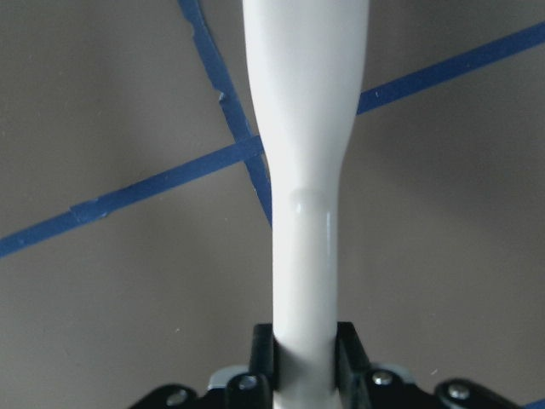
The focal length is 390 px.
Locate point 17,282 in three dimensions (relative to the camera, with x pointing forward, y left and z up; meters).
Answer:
(0.227, 0.151, -0.047)

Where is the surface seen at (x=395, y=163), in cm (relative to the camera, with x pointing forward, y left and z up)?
(21.2, -6.3, 2.1)

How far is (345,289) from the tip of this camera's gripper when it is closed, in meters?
0.082

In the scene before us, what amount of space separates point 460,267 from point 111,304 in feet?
0.684

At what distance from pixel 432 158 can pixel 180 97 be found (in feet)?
0.444

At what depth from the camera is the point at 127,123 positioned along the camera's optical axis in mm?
199

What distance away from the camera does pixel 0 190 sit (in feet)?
0.684

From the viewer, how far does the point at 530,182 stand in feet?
0.717

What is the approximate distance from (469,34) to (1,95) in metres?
0.232

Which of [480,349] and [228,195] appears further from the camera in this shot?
[480,349]

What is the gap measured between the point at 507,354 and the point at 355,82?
22.5 centimetres

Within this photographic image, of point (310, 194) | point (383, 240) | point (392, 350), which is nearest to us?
point (310, 194)

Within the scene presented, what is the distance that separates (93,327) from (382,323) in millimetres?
178

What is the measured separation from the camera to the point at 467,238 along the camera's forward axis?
0.749 feet

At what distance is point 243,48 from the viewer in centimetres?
18.9

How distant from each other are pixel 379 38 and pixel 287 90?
8.9 cm

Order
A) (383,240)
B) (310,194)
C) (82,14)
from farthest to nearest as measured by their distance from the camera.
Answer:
(383,240) > (82,14) > (310,194)

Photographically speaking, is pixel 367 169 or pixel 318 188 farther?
pixel 367 169

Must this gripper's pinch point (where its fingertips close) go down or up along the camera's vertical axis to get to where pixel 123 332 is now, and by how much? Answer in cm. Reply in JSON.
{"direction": "down", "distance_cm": 2.0}

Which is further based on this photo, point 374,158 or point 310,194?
point 374,158

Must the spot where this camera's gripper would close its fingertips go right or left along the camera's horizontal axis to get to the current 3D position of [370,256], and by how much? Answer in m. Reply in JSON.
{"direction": "right", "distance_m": 0.044}

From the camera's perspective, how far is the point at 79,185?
0.686ft

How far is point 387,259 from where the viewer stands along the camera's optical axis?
231 mm

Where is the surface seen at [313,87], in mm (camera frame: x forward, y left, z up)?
(127, -12, 37)

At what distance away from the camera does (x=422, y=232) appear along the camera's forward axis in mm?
226

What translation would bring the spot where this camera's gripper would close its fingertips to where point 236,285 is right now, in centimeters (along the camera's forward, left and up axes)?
(7.3, 3.5, 1.1)

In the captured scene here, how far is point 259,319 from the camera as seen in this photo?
24.1 centimetres
